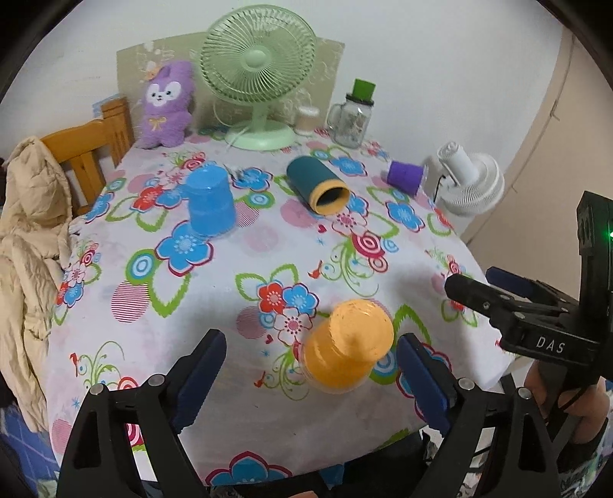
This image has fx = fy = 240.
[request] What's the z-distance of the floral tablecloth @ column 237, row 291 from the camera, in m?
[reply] 0.259
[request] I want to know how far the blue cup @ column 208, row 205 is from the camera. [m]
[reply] 0.256
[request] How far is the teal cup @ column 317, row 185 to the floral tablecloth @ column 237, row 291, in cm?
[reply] 18.4
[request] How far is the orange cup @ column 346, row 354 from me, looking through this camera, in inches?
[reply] 6.1
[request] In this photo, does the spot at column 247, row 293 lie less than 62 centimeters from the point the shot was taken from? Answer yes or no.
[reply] Yes
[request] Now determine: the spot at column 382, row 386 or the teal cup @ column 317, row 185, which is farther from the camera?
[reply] teal cup @ column 317, row 185
